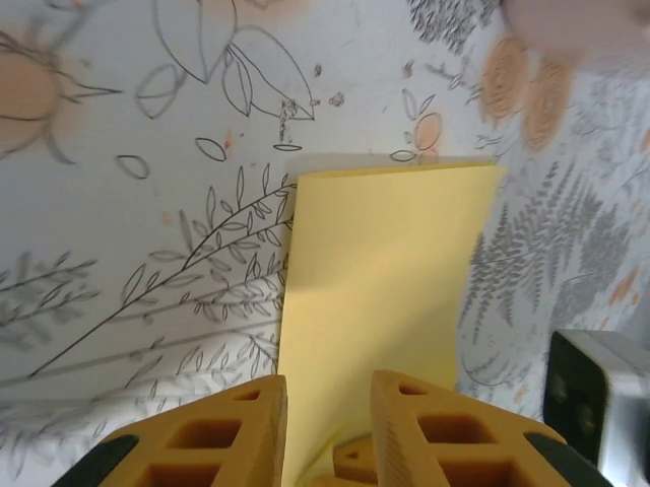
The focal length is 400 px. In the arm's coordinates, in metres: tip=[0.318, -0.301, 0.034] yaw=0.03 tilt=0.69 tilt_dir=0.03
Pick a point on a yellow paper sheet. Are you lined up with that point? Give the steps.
Yellow paper sheet: pixel (384, 237)
Going straight down, the gripper lands at: (269, 338)
Gap right in the image: about 0.044 m
Gap up in the image: about 0.019 m
Image right, in the arm's axes = (cos(yaw), sin(yaw)) = (cos(0.03), sin(0.03)) = (1.000, 0.030)
Image up, in the arm's axes = (-sin(yaw), cos(yaw)) = (-0.030, 1.000)
Move = gap right * image right + gap up * image up = 0.044 * (1.000, 0.030) + 0.019 * (-0.030, 1.000) = (0.043, 0.020) m
Goal = tip + move = (0.318, -0.301) + (0.043, 0.020) = (0.361, -0.281) m
Length of the move = sqrt(0.043^2 + 0.020^2) = 0.047 m
Lined up (within 0.02 m)? 0.047 >= 0.02, so no
